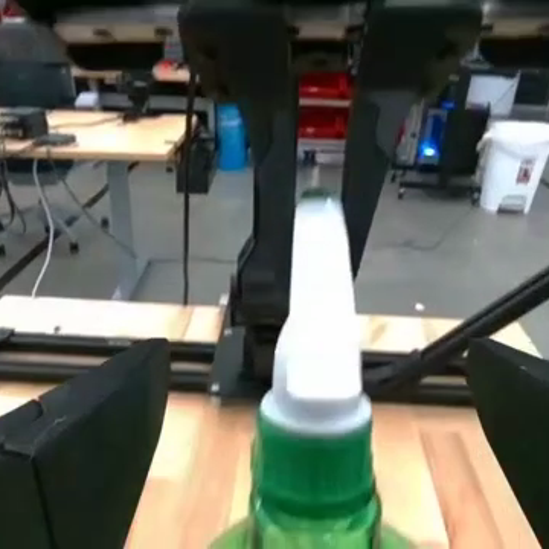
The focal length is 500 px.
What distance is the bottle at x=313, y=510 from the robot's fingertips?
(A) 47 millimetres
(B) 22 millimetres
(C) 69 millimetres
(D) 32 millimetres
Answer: D
